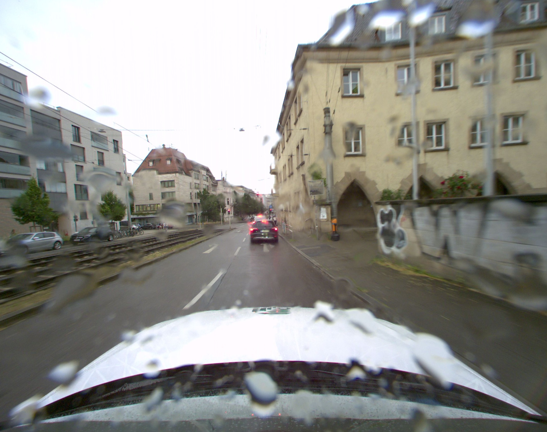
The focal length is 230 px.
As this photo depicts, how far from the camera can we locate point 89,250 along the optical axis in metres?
14.3

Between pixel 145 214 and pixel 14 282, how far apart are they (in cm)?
6504

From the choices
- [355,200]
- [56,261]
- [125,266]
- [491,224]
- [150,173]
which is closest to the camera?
[491,224]

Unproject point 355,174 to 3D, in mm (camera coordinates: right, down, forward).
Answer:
(5502, -2762, 15993)

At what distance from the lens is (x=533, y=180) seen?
15169 mm

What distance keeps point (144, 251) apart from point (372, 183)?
597 inches

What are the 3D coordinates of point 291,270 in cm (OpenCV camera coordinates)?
(54, 163, 709)

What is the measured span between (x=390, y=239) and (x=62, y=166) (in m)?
42.6

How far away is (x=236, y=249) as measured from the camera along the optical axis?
12.3 metres

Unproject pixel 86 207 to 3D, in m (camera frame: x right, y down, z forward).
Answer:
(-28.75, -1.24, 35.35)

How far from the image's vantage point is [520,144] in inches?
595

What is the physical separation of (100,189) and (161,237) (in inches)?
896

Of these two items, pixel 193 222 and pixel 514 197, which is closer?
pixel 514 197

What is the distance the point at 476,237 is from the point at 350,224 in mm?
15468

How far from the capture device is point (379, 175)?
16.1 metres

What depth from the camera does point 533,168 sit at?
49.8 feet

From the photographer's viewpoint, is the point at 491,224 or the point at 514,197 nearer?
the point at 514,197

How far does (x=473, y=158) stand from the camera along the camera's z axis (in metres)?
15.5

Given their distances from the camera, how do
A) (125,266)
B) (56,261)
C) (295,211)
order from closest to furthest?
1. (125,266)
2. (56,261)
3. (295,211)

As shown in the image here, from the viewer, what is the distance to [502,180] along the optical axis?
620 inches

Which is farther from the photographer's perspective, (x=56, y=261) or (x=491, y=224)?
(x=56, y=261)

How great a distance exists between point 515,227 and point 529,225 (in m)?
0.20

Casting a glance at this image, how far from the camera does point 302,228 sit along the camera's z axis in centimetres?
1974
